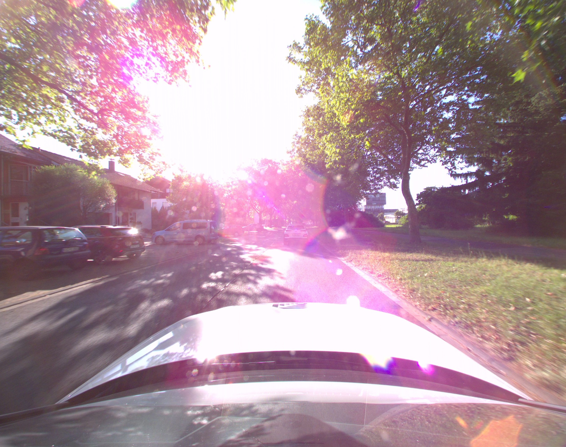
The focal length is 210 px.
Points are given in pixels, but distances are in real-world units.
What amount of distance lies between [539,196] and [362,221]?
43200mm

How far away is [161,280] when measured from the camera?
19.6 feet

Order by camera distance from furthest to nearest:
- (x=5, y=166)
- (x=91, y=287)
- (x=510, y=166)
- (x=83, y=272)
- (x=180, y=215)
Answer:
(x=180, y=215) → (x=510, y=166) → (x=5, y=166) → (x=83, y=272) → (x=91, y=287)

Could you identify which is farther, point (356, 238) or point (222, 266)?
point (356, 238)

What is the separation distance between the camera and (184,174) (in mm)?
16646

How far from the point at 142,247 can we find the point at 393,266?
994 cm

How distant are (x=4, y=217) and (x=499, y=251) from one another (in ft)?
96.9

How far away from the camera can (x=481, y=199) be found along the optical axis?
18.3 m

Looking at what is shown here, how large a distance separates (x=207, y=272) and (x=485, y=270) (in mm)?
7817

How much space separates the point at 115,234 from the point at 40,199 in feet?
38.9

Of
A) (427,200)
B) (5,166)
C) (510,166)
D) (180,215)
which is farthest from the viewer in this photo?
(427,200)

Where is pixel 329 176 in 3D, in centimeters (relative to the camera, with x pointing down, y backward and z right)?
(-413, -1953, 390)

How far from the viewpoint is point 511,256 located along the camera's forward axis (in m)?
7.11

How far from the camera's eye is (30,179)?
16.3 metres

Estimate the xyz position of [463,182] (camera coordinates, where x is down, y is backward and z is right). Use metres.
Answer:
(-4.54, -24.36, 20.31)

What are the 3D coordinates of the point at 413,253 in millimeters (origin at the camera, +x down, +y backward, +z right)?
(1259, -8512, 5100)

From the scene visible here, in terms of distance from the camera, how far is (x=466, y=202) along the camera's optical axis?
20056mm

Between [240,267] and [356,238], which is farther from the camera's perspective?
[356,238]

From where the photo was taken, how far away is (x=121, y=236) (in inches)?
326

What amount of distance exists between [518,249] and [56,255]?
54.0 feet

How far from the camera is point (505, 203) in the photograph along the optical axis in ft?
57.4

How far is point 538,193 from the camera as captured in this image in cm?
1593

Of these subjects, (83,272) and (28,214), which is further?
(28,214)
